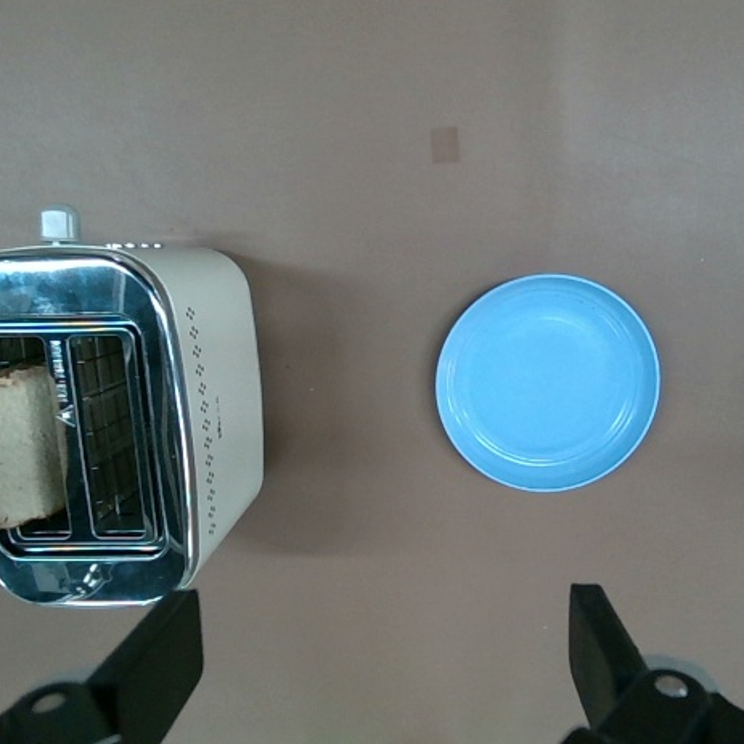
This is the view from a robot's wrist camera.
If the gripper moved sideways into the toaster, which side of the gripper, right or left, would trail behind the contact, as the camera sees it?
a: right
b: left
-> a
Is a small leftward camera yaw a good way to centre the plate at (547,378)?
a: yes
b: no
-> b
